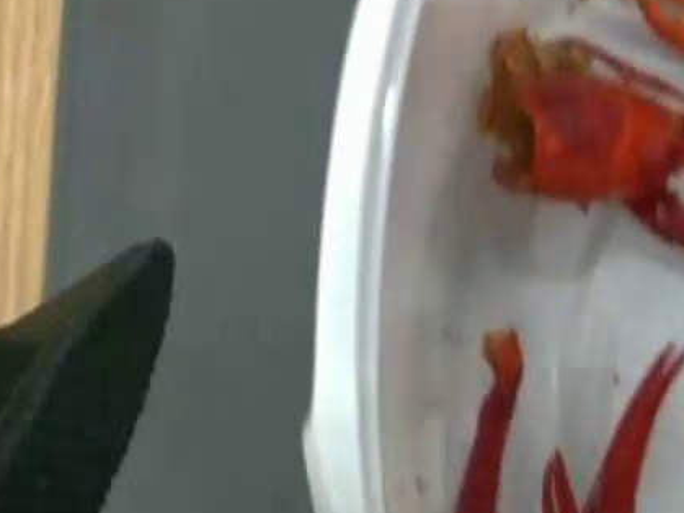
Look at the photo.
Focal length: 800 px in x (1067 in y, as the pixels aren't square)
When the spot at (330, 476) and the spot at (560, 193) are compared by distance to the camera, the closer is the spot at (330, 476).
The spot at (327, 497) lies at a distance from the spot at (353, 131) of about 3.5 cm.
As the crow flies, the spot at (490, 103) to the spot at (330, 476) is 10.3 cm.
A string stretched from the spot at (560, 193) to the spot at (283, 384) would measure 7.1 cm.
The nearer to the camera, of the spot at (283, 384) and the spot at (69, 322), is the spot at (69, 322).
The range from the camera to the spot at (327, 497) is 10.0 cm.
